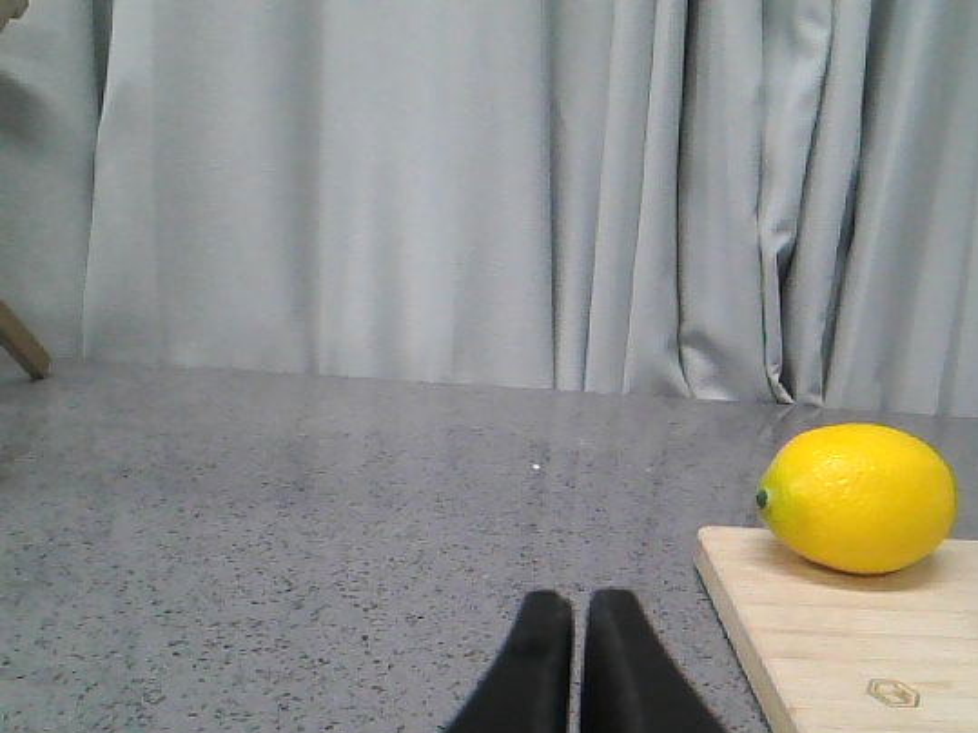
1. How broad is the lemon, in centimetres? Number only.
8
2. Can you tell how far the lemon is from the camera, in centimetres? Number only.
37
